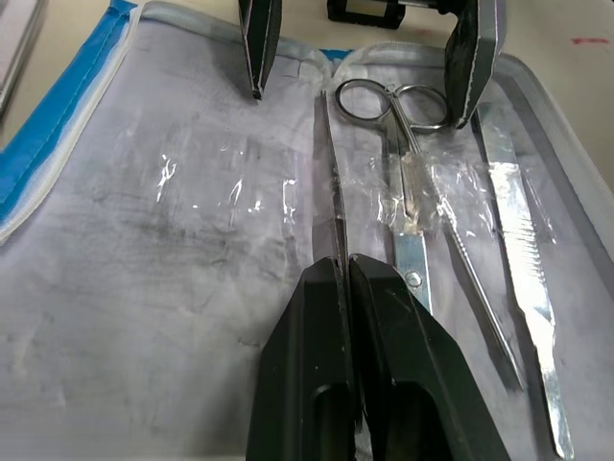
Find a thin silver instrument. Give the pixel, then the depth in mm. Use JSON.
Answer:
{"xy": [340, 209], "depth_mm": 109}

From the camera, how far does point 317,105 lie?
135mm

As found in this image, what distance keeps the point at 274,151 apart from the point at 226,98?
1.07 inches

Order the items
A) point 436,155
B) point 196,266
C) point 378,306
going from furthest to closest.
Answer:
point 436,155 → point 196,266 → point 378,306

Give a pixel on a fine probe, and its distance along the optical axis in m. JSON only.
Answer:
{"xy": [479, 289], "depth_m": 0.102}

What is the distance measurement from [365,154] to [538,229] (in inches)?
2.31

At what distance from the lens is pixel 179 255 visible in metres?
0.094

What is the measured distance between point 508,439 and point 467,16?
13.4cm

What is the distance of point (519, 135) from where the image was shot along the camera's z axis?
138mm

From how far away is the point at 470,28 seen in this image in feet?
0.427

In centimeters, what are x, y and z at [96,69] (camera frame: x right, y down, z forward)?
(-6.5, -5.0, 11.6)

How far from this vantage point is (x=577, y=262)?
111mm

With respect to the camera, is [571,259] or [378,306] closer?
[378,306]

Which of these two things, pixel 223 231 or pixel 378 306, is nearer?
pixel 378 306

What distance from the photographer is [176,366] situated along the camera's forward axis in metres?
0.082

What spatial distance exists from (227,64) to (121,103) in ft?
0.133

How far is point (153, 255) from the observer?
9.3cm

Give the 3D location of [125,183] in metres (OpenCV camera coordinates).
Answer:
(-0.048, -0.012, 0.099)

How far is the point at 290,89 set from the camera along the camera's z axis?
5.36 inches
